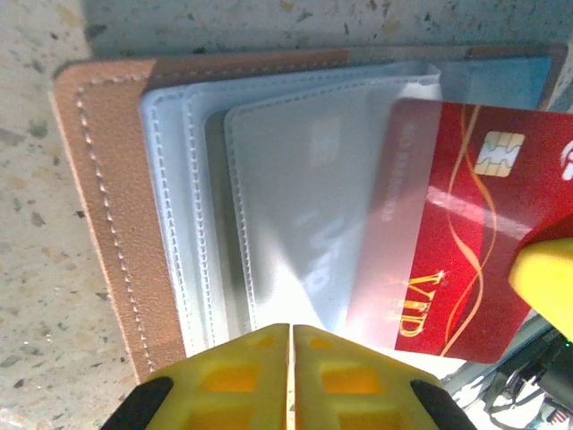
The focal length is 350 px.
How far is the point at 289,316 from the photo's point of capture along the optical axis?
0.346 feet

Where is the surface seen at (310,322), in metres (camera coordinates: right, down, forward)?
(0.008, 0.035, 0.111)

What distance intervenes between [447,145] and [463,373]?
9.97 inches

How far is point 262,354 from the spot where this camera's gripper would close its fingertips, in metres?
0.022

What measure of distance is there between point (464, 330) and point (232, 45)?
10.9cm

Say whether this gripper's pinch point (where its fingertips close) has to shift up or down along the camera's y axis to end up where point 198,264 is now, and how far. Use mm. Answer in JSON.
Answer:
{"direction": "up", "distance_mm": 22}

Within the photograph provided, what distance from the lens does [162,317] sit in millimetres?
87

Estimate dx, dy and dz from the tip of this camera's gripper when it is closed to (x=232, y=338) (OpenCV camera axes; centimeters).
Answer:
(-1.7, 0.2, 0.8)

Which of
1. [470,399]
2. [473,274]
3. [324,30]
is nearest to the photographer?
[324,30]

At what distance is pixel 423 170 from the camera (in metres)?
0.094

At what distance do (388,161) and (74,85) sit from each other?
7.3cm

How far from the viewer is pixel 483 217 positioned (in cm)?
9.5

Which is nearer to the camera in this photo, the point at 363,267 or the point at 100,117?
the point at 100,117

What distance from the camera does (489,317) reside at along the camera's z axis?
0.109m

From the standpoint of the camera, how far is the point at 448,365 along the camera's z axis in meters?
0.246

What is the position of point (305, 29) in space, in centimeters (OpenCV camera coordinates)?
(0.4, -4.0, 7.4)

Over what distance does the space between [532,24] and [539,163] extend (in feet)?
0.209

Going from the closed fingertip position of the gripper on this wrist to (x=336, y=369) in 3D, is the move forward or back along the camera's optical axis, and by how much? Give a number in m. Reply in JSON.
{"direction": "back", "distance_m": 0.023}

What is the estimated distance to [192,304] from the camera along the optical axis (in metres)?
0.088

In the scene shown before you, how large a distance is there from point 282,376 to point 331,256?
0.045 metres

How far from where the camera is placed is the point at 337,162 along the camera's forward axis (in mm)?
88

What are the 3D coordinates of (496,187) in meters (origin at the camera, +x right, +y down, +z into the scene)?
(0.055, -0.007, 0.091)

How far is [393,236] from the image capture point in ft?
0.341

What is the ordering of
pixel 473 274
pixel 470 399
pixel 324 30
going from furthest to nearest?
pixel 470 399 > pixel 473 274 > pixel 324 30

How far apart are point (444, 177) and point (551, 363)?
1.286 feet

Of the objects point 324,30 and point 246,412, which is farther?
point 324,30

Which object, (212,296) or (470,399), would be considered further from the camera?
(470,399)
